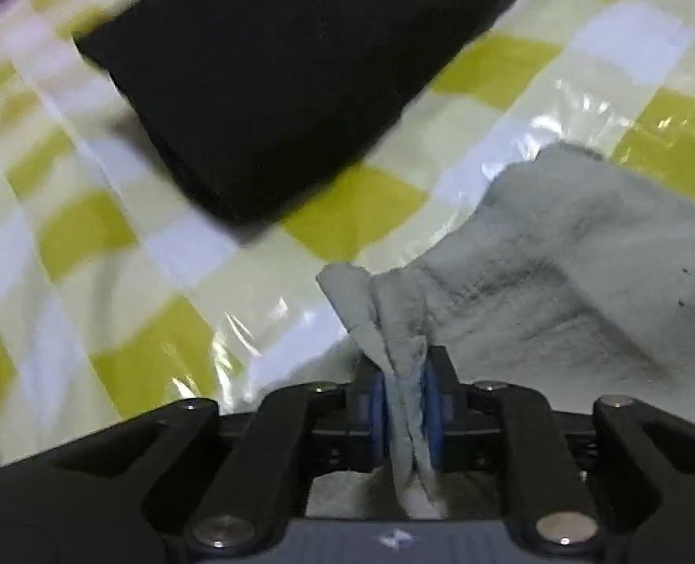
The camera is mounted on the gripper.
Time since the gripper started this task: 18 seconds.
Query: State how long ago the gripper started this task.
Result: 18 seconds ago.
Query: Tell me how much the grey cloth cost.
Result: Can't tell from the photo.
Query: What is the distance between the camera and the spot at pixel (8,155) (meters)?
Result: 0.383 meters.
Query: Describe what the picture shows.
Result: A black gripper with blue pads pinches a fold of grey cloth on a shiny yellow-green and white checked covering, with a folded black item lying nearby.
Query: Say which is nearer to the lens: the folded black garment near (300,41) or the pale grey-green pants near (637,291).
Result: The pale grey-green pants.
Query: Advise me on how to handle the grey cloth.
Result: Grip a fold firmly and lift slowly.
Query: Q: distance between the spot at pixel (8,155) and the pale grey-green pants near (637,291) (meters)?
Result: 0.423 meters.
